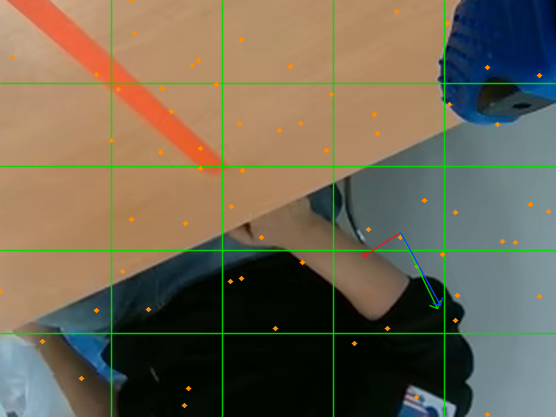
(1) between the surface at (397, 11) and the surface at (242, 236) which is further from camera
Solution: surface at (242, 236)
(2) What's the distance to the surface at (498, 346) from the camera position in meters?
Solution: 1.009
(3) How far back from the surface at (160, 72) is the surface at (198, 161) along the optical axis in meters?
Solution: 0.100
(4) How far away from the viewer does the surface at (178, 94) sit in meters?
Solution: 0.521
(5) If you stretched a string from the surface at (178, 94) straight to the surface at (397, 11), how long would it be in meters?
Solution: 0.169
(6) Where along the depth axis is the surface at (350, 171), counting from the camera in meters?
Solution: 0.665
